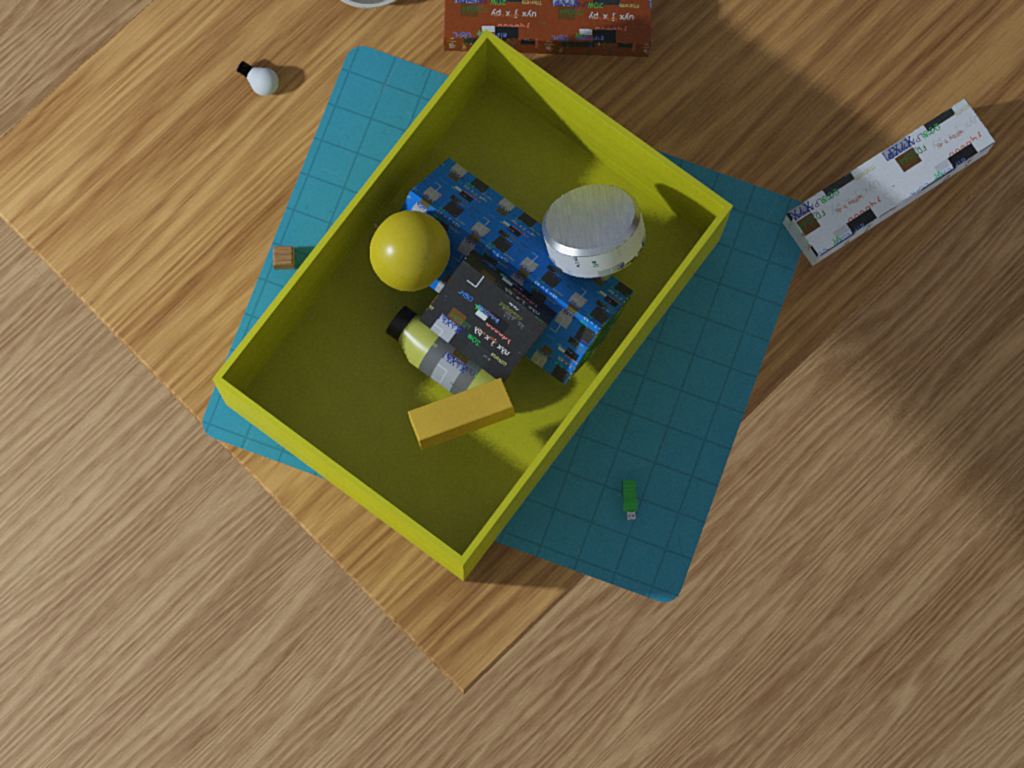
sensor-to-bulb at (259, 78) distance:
225 cm.
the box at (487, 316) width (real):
9 cm.
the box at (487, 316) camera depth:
212 cm.
